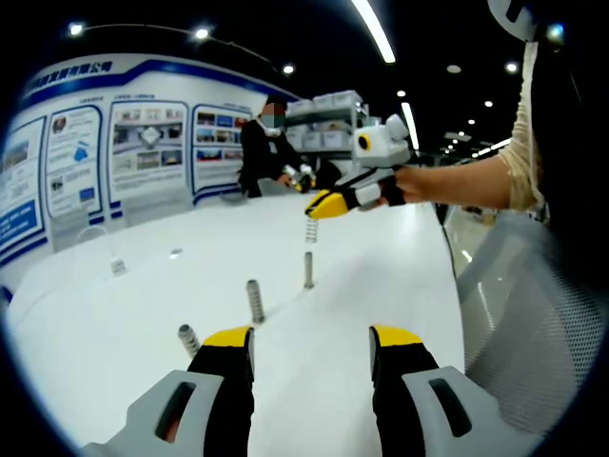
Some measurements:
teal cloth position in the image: Not in frame
